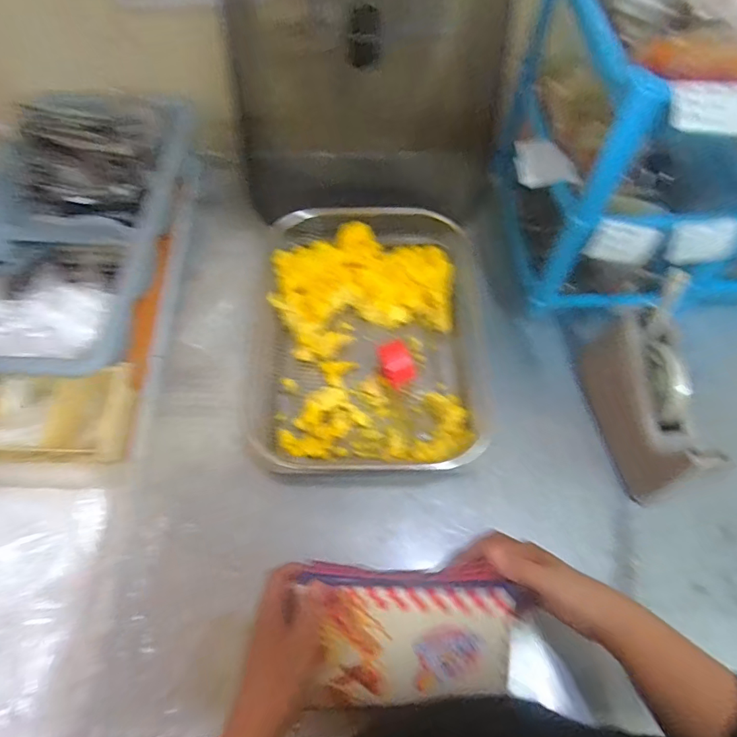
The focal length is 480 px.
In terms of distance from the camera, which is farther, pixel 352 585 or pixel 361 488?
pixel 361 488

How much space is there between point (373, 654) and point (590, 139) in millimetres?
569

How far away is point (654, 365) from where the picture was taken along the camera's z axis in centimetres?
52.0

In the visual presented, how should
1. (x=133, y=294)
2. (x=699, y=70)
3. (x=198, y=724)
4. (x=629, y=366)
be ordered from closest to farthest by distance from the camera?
(x=699, y=70), (x=198, y=724), (x=629, y=366), (x=133, y=294)

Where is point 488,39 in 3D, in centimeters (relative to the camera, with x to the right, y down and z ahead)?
(18.3, -50.3, 74.0)

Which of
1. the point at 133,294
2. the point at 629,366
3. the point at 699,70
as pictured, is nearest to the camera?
the point at 699,70

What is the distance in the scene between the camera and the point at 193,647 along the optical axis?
1.564 feet

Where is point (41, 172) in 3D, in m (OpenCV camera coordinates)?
(-0.466, -0.279, 0.682)

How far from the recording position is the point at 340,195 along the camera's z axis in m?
0.80

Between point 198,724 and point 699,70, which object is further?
point 198,724

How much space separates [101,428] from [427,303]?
0.42 m

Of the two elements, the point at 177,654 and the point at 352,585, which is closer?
the point at 352,585

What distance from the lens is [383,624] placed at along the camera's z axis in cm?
40.2

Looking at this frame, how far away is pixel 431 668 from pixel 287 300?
1.452ft

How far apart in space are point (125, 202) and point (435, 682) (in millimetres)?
707

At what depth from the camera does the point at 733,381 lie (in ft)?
2.00

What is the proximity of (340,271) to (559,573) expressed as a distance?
0.44 metres

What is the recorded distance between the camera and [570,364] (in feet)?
2.05

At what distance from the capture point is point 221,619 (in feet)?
1.60

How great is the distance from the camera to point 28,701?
1.458 feet

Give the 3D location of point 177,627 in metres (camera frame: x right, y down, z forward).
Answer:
(-0.192, 0.259, 0.484)

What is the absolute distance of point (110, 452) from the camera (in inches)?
21.73

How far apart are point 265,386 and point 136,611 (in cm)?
27.4
